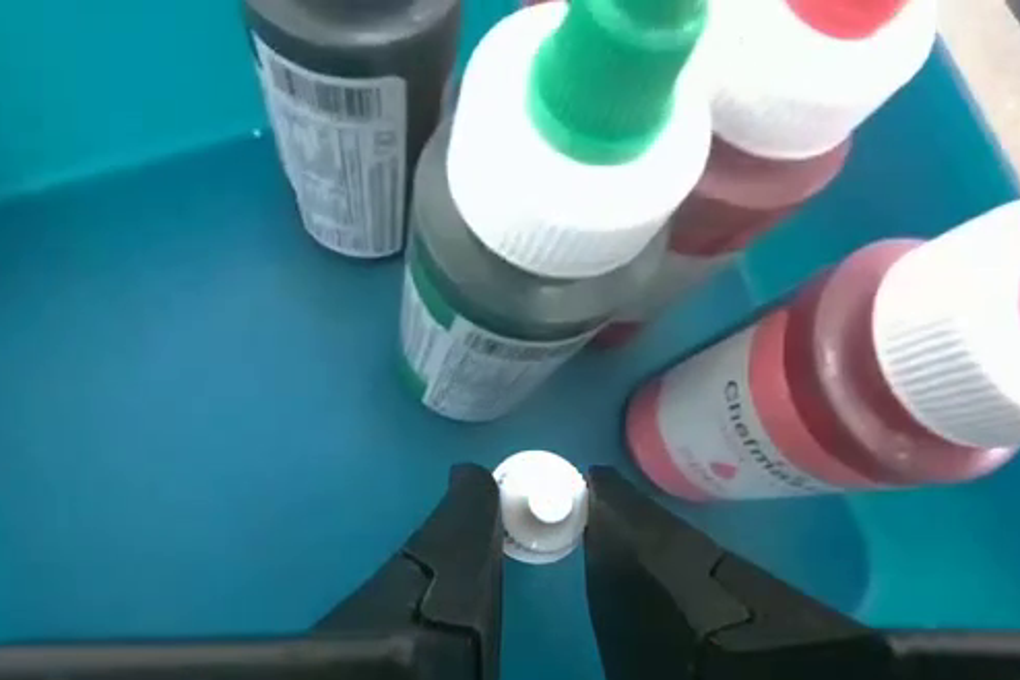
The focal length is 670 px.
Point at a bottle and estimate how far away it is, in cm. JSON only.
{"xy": [942, 358], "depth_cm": 7.5}
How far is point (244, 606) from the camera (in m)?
0.14
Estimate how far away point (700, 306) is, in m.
0.17
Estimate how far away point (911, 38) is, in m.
0.07
